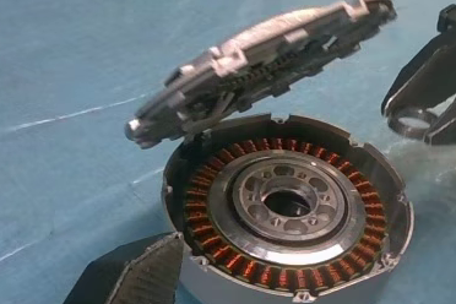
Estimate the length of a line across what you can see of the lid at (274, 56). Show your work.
Actual size ≈ 8.8 cm
Endpoints: (126, 126), (391, 1)
Size in the image = √((391 - 126)² + (126 - 1)²) = 293 px
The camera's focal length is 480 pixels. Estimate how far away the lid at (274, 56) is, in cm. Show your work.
Distance = focal length · actual size / size in the image = 480 · 8.8 / 293 = 14.4 cm
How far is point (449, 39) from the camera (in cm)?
19.6
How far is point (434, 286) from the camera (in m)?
0.213
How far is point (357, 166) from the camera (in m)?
0.198
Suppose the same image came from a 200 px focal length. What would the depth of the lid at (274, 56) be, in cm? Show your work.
Distance = focal length · actual size / size in the image = 200 · 8.8 / 293 = 6.0 cm
